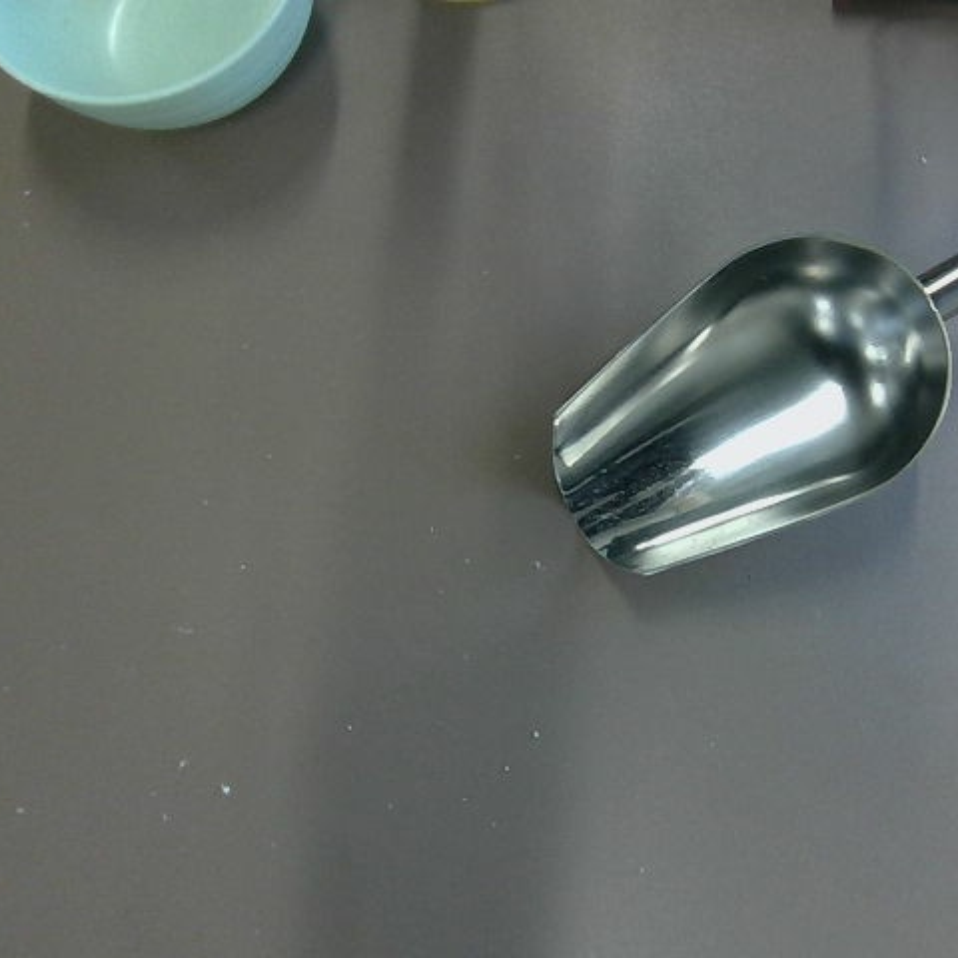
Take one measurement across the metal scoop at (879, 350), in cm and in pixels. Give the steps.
Real size ≈ 7.9 cm
Endpoints: (823, 237), (925, 441)
Size in the image = sqrt((925 - 823)^2 + (441 - 237)^2) = 228 px
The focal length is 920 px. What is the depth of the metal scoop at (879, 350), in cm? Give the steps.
Distance = focal length * real size / size in the image = 920 * 7.9 / 228 = 31.9 cm
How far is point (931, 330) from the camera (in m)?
0.31
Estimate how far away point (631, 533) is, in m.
0.34
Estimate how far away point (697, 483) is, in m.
0.34
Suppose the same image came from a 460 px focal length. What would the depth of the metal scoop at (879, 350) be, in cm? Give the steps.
Distance = focal length * real size / size in the image = 460 * 7.9 / 228 = 15.9 cm
